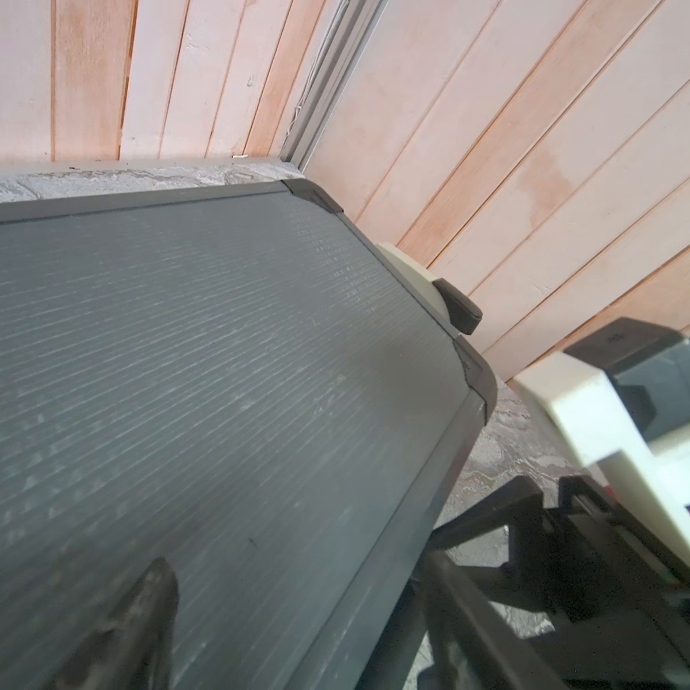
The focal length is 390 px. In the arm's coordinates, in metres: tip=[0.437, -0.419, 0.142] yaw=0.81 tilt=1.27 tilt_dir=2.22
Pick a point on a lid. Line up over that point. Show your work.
Lid: at (117, 358)
Where the gripper would land: (261, 597)
Gap right in the picture ≈ -0.060 m
Gap up in the picture ≈ 0.062 m
Picture right, in the arm's axes = (cos(yaw), sin(yaw)) = (cos(0.81), sin(0.81)) = (0.689, 0.724)
Picture up, in the arm's axes = (-sin(yaw), cos(yaw)) = (-0.724, 0.689)
Move = gap right × picture right + gap up × picture up = -0.060 × (0.689, 0.724) + 0.062 × (-0.724, 0.689) = (-0.086, -0.001) m
Target = tip + move = (0.437, -0.419) + (-0.086, -0.001) = (0.351, -0.420) m
Distance to move = √((-0.086)² + (-0.001)²) = 0.086 m
Lined up to begin with (within 0.02 m)? 0.086 ≥ 0.02, so no
